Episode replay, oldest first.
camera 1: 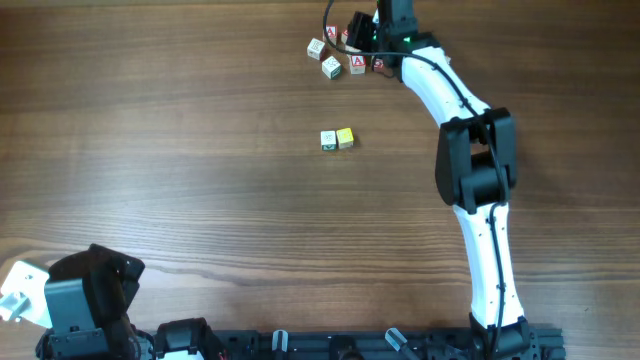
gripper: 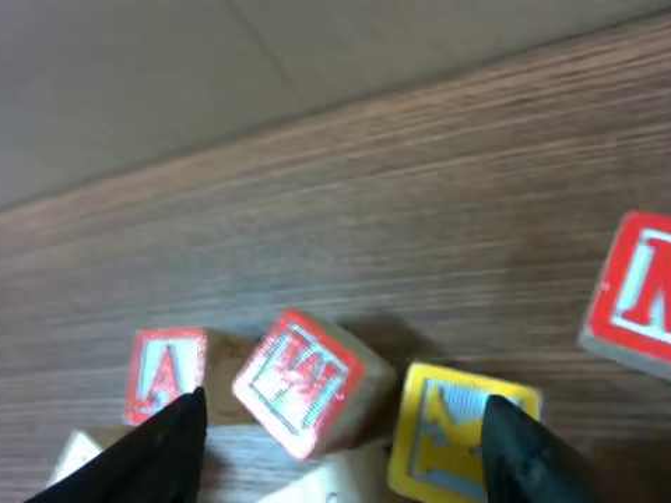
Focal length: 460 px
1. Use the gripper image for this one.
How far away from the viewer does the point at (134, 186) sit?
0.231 m
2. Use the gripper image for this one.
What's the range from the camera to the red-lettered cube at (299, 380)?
0.128 m
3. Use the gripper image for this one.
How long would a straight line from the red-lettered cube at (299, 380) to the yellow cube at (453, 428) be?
0.043 m
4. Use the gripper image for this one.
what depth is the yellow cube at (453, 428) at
0.107 m
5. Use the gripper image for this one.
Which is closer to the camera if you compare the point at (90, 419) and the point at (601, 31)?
the point at (601, 31)
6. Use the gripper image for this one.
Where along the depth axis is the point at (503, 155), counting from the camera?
0.154 m
